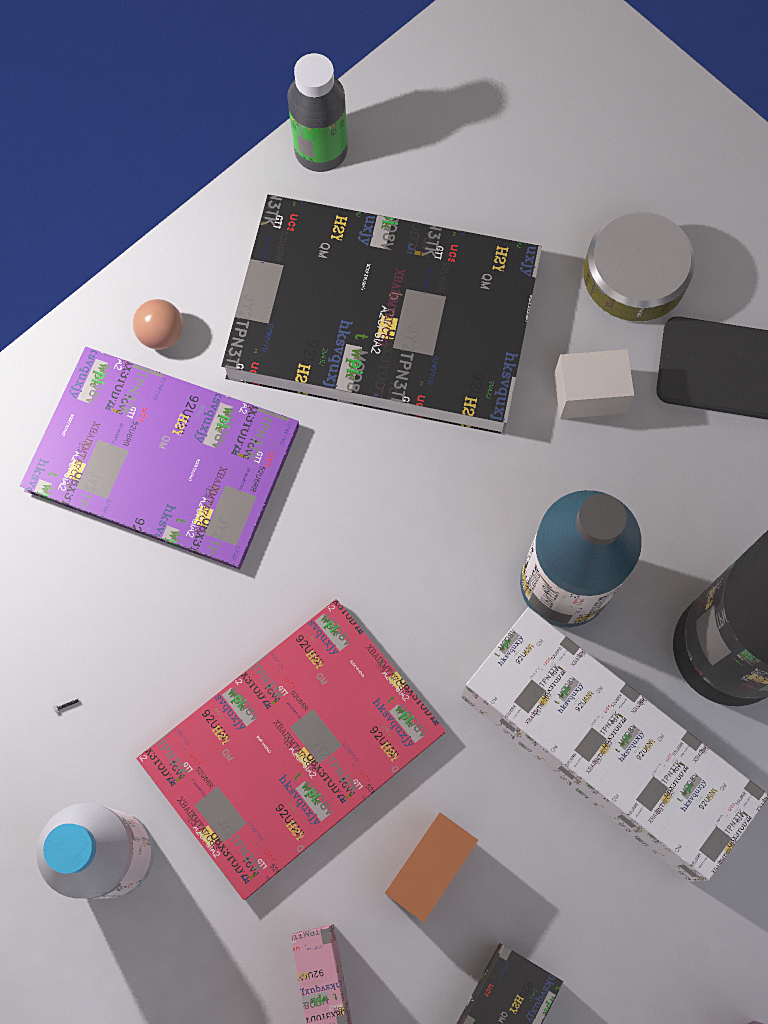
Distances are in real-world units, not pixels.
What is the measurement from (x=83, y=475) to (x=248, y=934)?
0.364 m

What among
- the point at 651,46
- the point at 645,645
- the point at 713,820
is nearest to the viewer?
the point at 713,820

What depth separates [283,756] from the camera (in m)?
0.936

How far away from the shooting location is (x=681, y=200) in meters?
1.077

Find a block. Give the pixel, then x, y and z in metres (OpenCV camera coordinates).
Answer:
(431, 867), at (0.033, 0.243, 0.884)

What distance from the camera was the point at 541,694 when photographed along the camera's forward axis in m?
0.898

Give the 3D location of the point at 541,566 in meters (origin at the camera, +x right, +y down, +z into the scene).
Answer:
(0.107, 0.037, 0.876)

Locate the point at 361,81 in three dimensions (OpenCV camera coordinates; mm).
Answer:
(-19, -370, 1111)

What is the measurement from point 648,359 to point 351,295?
0.243m

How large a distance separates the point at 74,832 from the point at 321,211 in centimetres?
52.5

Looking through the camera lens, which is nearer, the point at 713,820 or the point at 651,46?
the point at 713,820

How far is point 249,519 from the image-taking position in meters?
0.987

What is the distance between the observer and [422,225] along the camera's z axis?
104.2 centimetres

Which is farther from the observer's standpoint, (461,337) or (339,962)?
(461,337)

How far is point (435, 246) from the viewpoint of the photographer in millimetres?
1037

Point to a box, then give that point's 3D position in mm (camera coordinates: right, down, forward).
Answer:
(614, 747), at (158, 162, 888)

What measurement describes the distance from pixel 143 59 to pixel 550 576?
138.3 cm

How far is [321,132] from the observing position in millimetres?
1030

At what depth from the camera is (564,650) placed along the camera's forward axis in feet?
2.976
